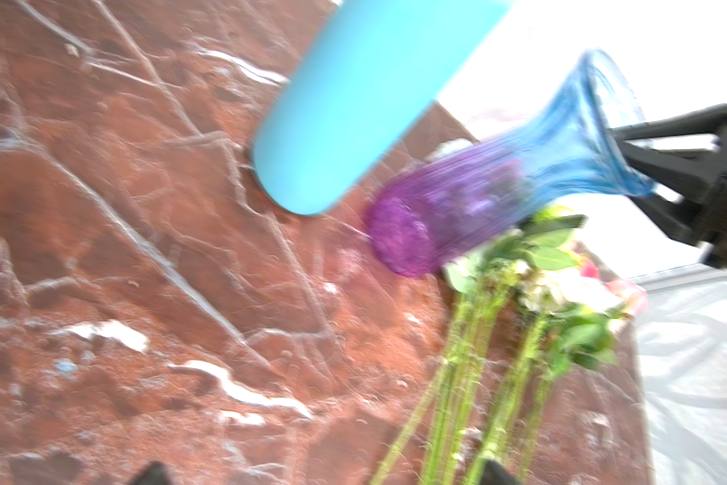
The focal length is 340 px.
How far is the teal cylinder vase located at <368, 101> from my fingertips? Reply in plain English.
The straight-line distance between the gripper tips and the teal cylinder vase located at <368, 101> is 21 cm.

